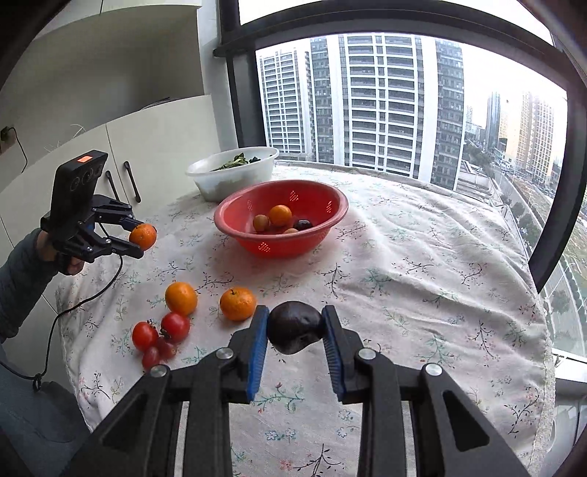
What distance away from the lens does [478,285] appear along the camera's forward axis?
0.760 feet

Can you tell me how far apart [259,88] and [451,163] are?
72.5cm

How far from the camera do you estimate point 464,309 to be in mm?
205

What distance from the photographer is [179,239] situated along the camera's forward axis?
38.1 centimetres

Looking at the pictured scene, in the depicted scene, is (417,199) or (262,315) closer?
(262,315)

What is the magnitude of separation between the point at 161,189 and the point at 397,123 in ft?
2.495

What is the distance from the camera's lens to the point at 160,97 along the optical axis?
64.6 centimetres

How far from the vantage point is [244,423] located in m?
0.144

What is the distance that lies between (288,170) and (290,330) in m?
0.620

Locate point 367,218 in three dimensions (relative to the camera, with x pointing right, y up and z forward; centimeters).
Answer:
(12.9, 6.2, 37.6)

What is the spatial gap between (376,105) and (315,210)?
46.6 cm

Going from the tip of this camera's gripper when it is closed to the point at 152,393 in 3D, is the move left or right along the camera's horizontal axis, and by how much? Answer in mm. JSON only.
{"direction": "left", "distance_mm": 49}

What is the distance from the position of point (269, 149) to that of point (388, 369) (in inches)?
23.53

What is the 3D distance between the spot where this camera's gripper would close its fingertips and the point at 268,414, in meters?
0.101

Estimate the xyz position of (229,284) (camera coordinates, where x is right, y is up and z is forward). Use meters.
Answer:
(-0.083, -0.039, 0.281)

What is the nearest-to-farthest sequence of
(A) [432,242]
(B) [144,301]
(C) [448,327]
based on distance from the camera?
(C) [448,327] < (B) [144,301] < (A) [432,242]

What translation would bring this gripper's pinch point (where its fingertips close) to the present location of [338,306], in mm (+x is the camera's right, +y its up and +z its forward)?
(47, -21, 110)

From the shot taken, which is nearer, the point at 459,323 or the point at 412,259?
the point at 459,323

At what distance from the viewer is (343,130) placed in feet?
2.151

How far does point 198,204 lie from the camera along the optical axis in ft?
1.657

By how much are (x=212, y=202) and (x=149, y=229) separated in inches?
10.92

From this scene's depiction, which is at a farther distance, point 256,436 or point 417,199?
point 417,199

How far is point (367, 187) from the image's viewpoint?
0.509 metres

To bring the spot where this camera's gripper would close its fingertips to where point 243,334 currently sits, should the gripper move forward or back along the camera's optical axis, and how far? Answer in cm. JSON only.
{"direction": "back", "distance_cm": 3.6}

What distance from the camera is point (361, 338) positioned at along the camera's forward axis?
0.206 meters

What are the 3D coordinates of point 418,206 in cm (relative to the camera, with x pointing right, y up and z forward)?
(26.5, 10.3, 42.1)

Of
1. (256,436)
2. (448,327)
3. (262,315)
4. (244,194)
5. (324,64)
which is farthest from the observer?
(324,64)
